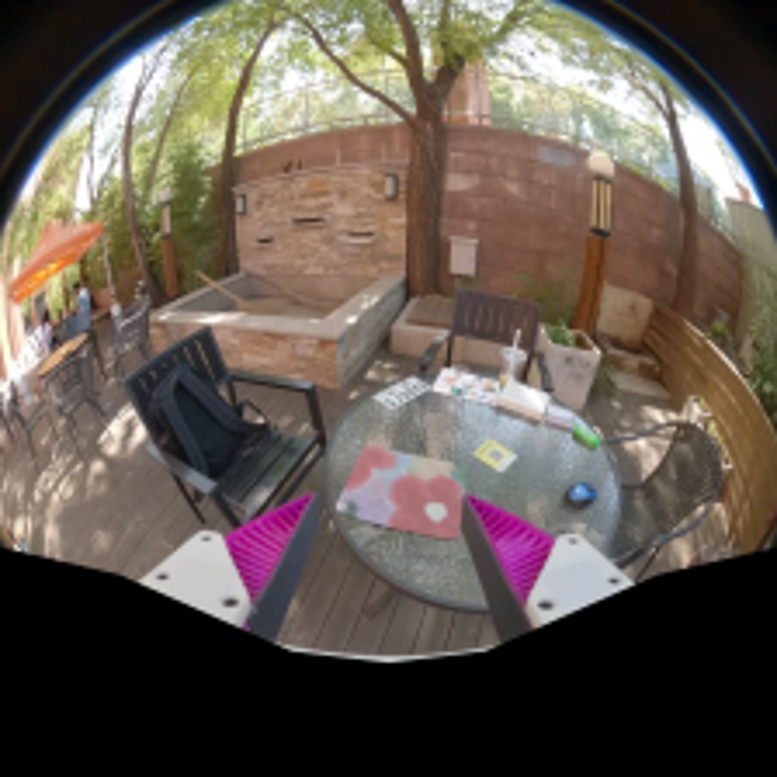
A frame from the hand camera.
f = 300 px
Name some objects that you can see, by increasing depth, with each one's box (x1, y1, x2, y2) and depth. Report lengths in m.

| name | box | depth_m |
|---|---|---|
| blue computer mouse | [565, 482, 597, 506] | 0.554 |
| floral placemat | [336, 447, 465, 538] | 0.617 |
| yellow square card | [475, 441, 517, 472] | 0.721 |
| green object | [572, 423, 600, 451] | 0.747 |
| clear plastic cup | [500, 347, 527, 388] | 0.922 |
| black backpack | [149, 364, 271, 479] | 0.952 |
| black armchair | [125, 326, 326, 527] | 1.054 |
| black wicker chair | [420, 291, 552, 392] | 1.549 |
| white planter | [534, 326, 600, 413] | 1.836 |

